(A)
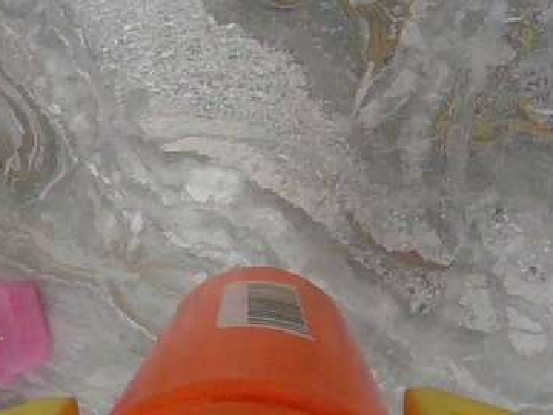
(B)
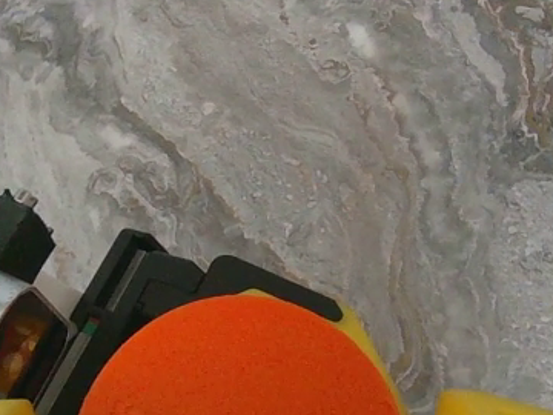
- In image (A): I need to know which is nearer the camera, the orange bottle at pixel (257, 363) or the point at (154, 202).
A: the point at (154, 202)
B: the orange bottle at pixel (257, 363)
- B
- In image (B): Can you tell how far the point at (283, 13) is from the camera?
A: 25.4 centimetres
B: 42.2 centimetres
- B
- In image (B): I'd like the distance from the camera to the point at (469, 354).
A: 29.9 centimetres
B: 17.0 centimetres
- A
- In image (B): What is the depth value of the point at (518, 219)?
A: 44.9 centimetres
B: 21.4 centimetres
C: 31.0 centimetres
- C
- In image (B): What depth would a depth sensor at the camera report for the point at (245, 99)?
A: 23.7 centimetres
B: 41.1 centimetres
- B
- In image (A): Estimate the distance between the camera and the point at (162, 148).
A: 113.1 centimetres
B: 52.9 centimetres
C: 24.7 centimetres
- C
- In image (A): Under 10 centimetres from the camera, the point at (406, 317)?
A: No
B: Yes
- A
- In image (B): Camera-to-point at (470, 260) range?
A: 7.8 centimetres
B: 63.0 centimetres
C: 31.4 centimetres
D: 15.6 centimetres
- C
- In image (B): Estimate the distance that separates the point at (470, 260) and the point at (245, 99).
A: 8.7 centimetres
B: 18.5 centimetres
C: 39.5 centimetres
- B
